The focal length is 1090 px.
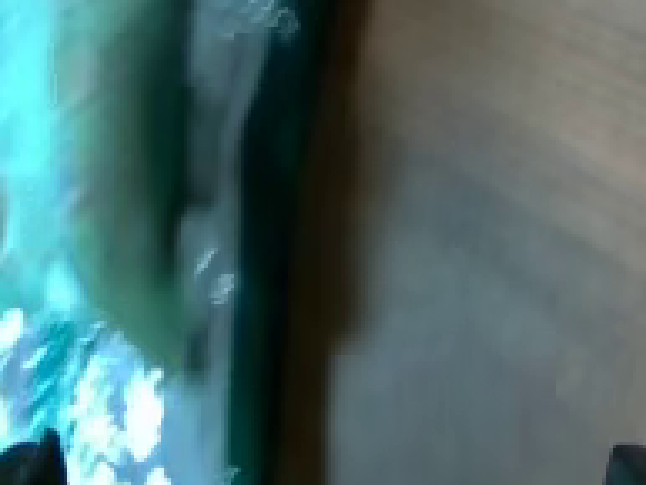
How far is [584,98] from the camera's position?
153 millimetres

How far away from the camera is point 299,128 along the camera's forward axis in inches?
7.69

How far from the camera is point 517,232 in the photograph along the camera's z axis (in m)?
0.167

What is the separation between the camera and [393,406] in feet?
0.643

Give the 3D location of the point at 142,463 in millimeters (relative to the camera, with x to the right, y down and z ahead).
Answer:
(-38, 46, 240)

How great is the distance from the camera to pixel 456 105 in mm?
172

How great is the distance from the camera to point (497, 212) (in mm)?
170

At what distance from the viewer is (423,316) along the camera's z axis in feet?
0.612

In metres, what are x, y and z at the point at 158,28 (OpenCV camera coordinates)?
(-0.028, -0.037, 0.183)

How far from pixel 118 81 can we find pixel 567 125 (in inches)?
2.94

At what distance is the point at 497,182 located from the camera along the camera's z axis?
0.168m

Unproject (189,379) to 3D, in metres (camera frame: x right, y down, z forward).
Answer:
(-0.026, 0.026, 0.218)

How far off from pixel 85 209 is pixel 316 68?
0.156 feet

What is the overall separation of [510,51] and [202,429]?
102 mm

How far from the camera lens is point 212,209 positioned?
0.647ft
